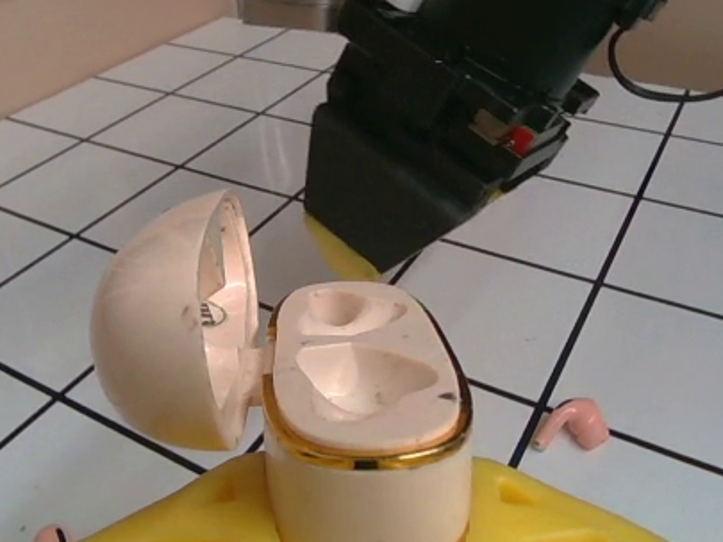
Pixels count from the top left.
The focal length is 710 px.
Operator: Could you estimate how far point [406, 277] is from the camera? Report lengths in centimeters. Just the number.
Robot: 39.7
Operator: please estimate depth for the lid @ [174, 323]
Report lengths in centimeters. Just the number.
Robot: 6.5
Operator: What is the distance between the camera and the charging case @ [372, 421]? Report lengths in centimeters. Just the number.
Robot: 7.0
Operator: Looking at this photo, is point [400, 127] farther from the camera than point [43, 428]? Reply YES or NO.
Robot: NO
